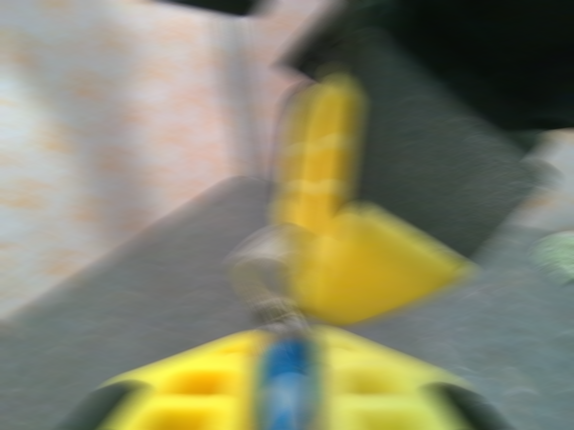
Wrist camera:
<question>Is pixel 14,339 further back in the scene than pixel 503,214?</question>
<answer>Yes.</answer>
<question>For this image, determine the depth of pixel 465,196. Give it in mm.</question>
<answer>About 80 mm.</answer>
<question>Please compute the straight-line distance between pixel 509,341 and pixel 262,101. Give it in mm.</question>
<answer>About 668 mm.</answer>
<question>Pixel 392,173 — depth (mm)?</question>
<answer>About 74 mm.</answer>
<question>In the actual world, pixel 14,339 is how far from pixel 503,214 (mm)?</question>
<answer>About 602 mm.</answer>
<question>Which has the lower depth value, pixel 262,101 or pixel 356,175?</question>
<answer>Pixel 356,175.</answer>
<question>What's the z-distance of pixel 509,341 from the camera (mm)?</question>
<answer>About 401 mm.</answer>
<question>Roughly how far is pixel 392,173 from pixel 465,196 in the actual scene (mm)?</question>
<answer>About 20 mm.</answer>
